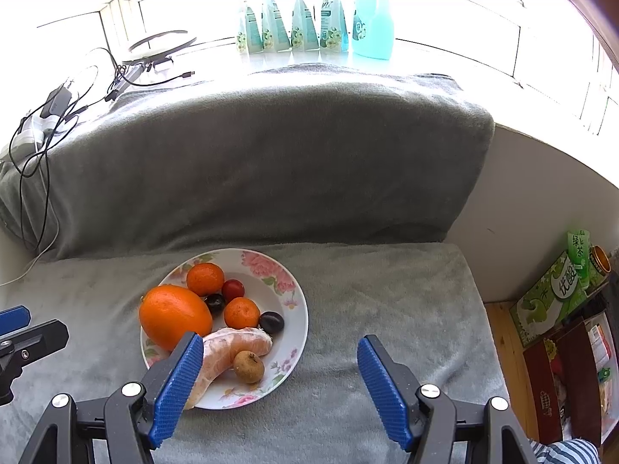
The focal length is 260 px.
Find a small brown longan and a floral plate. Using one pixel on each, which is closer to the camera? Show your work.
Small brown longan: at (249, 368), depth ≈ 21.1 cm
Floral plate: at (268, 281), depth ≈ 28.7 cm
Comparison: 21.1 < 28.7
Closer to the camera: small brown longan
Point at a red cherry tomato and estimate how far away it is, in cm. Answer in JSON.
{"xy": [232, 289], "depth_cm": 28.2}
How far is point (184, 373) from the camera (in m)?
0.087
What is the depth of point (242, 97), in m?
0.210
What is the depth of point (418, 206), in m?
0.287
